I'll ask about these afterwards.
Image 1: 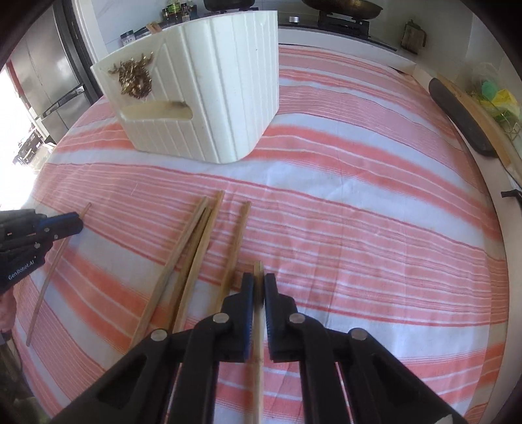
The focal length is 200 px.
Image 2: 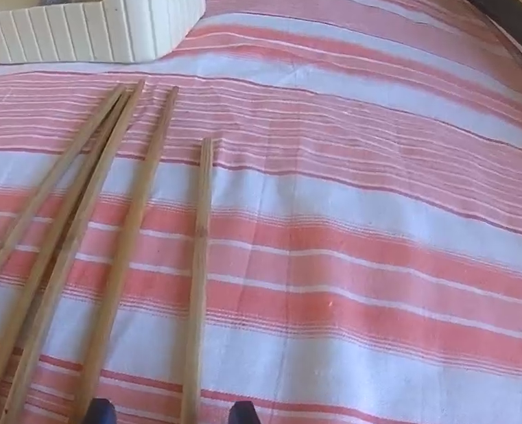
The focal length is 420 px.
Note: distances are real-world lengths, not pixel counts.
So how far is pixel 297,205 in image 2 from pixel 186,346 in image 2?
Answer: 8 centimeters
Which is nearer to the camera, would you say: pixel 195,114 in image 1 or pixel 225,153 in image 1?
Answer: Pixel 195,114 in image 1
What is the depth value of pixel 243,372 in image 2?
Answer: 14 centimeters
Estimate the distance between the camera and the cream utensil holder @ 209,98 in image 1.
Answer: 11 centimeters
